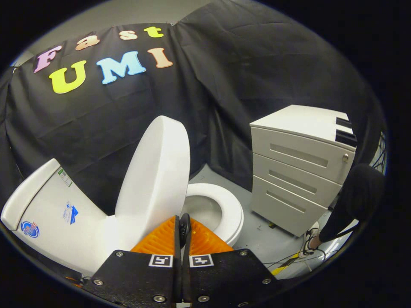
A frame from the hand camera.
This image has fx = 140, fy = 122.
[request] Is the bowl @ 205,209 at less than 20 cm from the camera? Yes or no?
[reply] No
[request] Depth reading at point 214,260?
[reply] 5.9 cm
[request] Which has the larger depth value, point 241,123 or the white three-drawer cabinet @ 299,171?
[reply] Point 241,123
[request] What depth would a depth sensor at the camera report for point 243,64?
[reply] 79.2 cm
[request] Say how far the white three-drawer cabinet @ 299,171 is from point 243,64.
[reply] 90.0 cm
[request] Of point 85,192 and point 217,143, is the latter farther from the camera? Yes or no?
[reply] Yes
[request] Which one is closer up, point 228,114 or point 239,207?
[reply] Point 239,207
